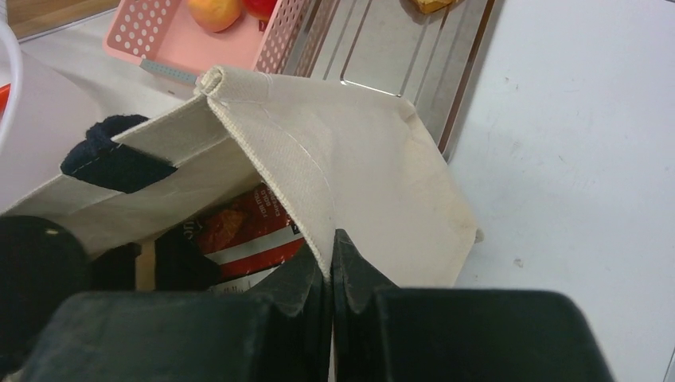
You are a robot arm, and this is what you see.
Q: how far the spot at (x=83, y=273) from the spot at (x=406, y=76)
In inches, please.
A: Looks like 16.6 in.
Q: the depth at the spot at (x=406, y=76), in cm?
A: I'd estimate 46.5 cm.
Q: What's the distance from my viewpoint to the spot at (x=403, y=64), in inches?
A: Somewhere near 18.5 in.
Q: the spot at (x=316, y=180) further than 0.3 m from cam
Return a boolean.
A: False
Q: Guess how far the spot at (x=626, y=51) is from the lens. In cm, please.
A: Approximately 43.4 cm.
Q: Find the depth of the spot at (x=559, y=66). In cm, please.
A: I'd say 44.2 cm.
